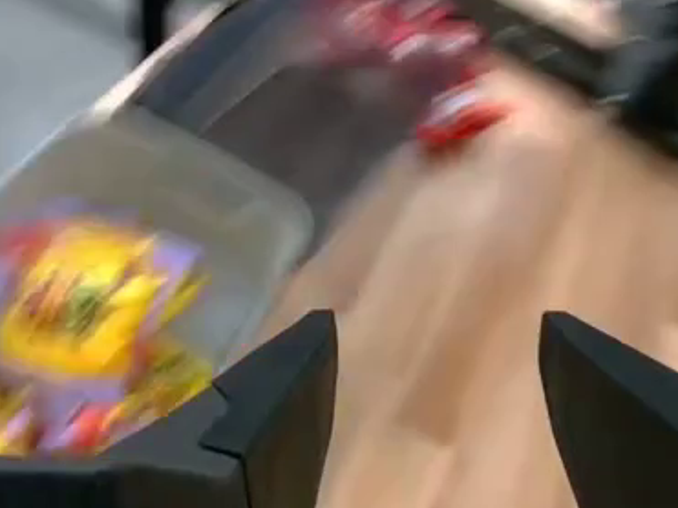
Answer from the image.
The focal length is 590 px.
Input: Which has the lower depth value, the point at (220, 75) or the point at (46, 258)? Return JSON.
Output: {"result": "point at (46, 258)"}
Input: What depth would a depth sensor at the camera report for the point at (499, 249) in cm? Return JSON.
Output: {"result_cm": 44.1}
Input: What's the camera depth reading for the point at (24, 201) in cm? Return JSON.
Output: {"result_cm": 31.2}
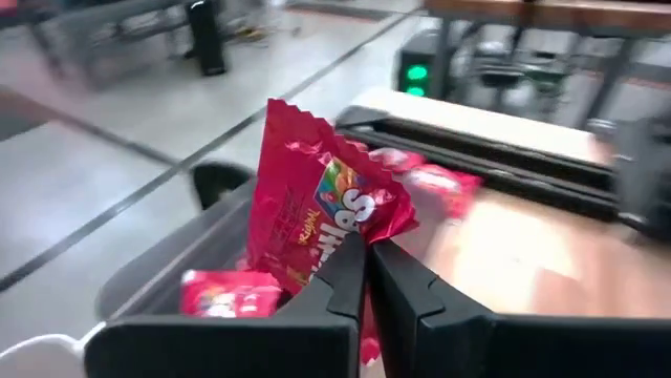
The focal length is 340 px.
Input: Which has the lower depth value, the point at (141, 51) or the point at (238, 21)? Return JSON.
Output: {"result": "point at (141, 51)"}
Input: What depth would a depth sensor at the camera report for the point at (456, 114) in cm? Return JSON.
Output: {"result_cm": 48.4}
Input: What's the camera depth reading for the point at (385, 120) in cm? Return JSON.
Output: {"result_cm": 46.0}
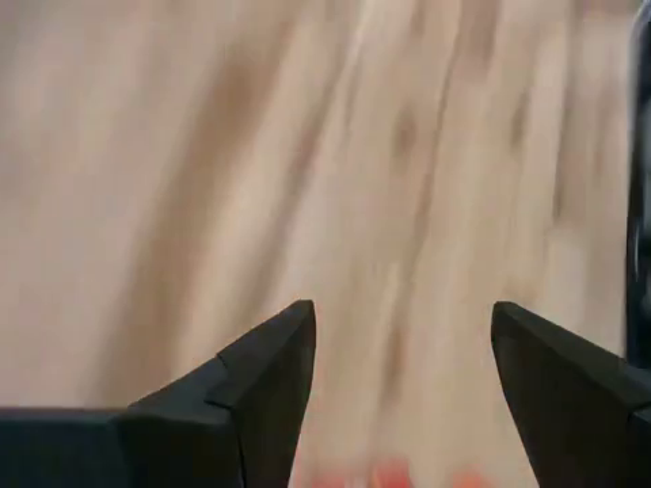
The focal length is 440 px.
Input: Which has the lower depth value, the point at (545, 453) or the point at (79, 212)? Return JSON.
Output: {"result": "point at (545, 453)"}
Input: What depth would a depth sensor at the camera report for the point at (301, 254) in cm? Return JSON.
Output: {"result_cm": 30.3}
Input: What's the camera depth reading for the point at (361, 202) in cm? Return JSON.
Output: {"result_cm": 32.5}
